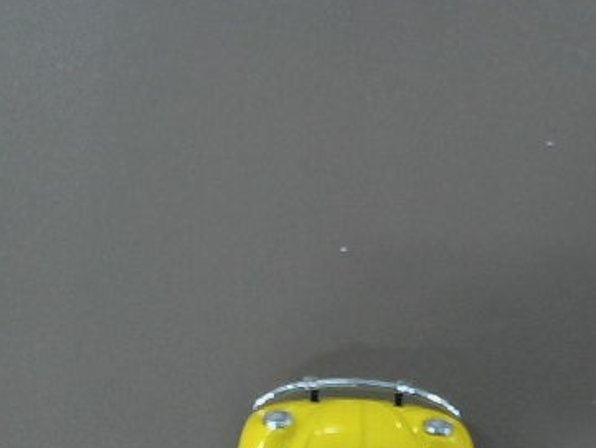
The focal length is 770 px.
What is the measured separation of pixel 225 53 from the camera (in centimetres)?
18.6

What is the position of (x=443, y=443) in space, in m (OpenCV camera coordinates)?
(0.028, 0.043, 0.146)

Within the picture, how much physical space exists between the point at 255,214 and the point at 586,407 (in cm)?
8.6

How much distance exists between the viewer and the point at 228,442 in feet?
0.550

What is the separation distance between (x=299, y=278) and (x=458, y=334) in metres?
0.038

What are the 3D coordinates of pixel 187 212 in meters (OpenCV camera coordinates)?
(-0.026, -0.003, 0.179)

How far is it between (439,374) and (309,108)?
6.9 centimetres

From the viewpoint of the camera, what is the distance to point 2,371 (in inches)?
6.81

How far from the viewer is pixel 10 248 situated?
179mm

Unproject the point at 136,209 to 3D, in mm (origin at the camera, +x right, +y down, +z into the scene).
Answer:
(-37, -3, 179)

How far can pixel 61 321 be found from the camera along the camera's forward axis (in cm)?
17.5

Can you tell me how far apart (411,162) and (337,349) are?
0.153ft

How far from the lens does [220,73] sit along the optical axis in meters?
0.185

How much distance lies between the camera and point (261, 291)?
174mm

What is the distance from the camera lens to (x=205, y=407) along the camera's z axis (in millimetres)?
169

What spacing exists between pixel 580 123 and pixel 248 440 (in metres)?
0.105

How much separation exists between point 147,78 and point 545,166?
0.315ft

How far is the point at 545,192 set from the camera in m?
0.176
